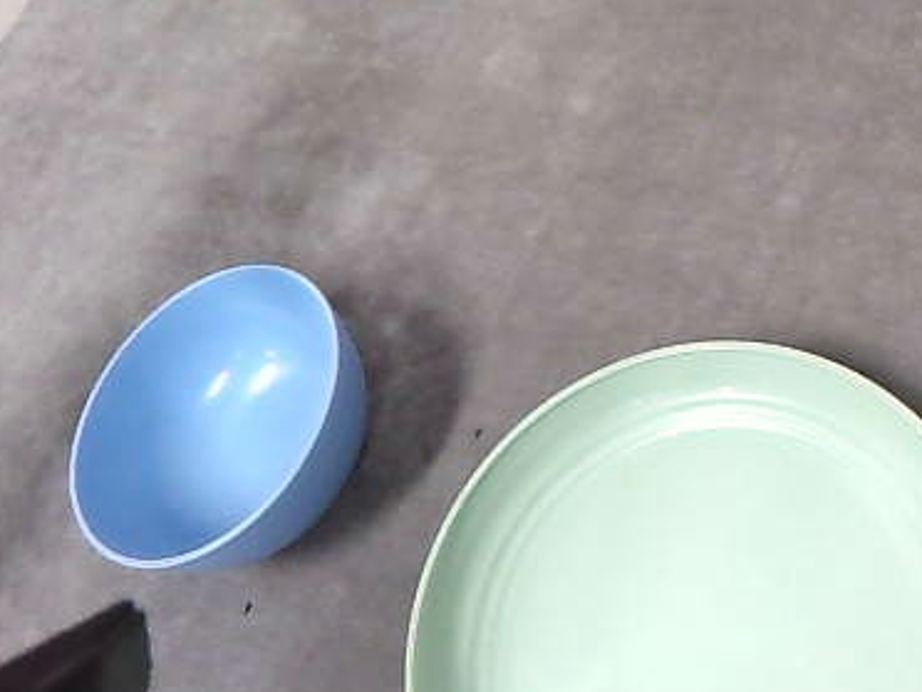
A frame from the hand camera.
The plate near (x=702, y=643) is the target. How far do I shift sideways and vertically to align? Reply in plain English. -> About 0.048 m right and 0.150 m down.
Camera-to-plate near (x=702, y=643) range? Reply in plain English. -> I'd say 0.373 m.
